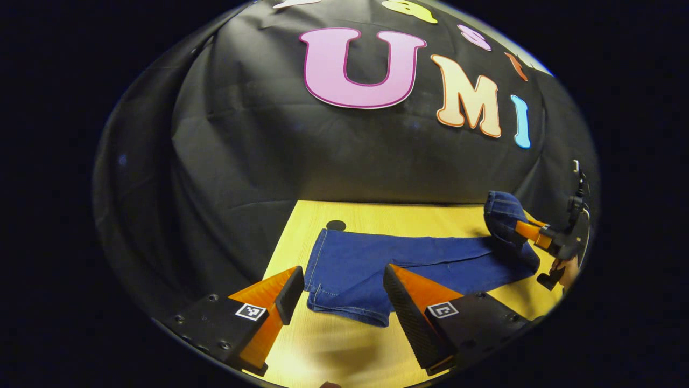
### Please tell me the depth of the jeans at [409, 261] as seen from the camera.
33 centimeters

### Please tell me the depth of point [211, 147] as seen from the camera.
42 centimeters

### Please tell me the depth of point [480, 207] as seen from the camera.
54 centimeters

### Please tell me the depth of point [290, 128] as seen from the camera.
41 centimeters

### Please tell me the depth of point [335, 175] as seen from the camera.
51 centimeters

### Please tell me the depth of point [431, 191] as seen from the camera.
54 centimeters

